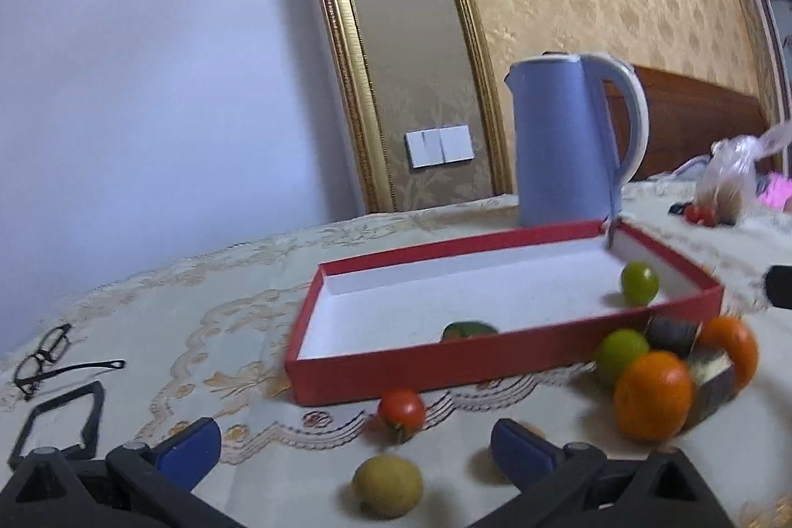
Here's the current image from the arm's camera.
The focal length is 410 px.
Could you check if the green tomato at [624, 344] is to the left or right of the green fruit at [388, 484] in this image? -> right
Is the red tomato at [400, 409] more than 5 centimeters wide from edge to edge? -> no
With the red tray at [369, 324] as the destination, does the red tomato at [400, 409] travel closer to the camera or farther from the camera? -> farther
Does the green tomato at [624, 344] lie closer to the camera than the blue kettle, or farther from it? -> closer
